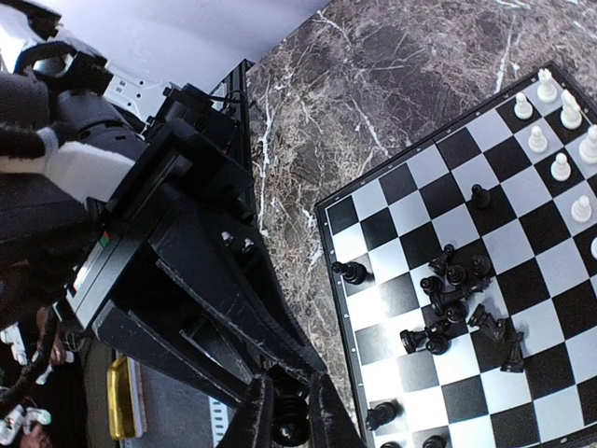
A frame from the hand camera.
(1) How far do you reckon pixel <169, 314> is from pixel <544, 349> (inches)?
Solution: approx 8.9 in
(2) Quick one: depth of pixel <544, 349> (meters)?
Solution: Roughly 0.155 m from the viewpoint.
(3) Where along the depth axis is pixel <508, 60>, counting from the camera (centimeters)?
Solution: It's roughly 23.4 cm from the lens.
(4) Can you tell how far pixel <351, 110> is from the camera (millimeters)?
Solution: That's 363 mm.
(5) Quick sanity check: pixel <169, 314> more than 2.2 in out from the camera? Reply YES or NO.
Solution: YES
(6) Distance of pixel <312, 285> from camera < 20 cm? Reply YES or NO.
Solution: NO
